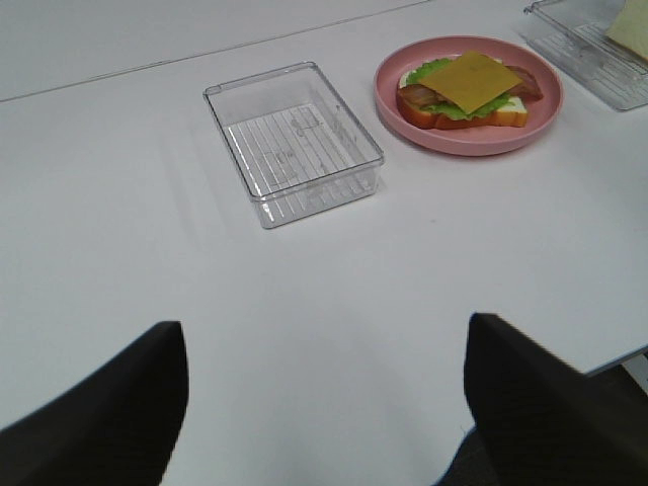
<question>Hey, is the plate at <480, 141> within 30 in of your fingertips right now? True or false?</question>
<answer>true</answer>
